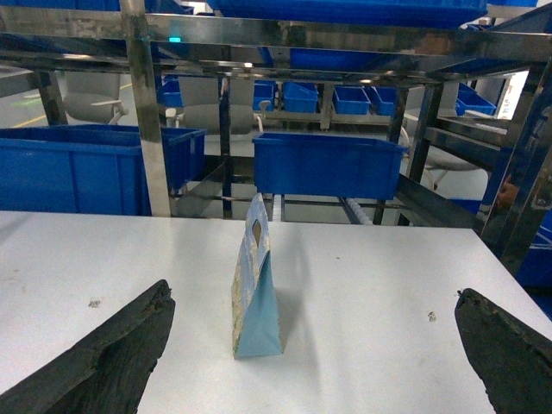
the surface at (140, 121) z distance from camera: 586 millimetres
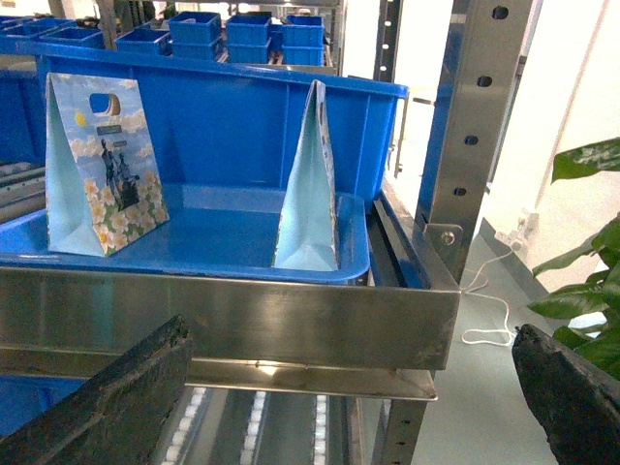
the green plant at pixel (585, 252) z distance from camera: 970 millimetres
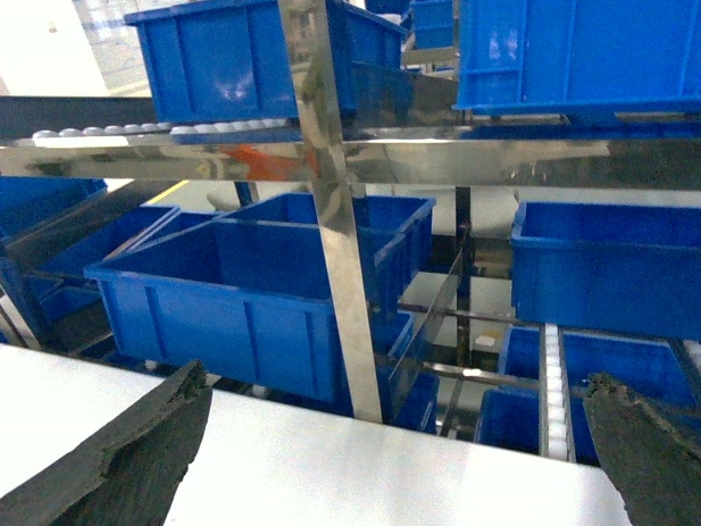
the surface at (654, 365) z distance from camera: 1111 millimetres
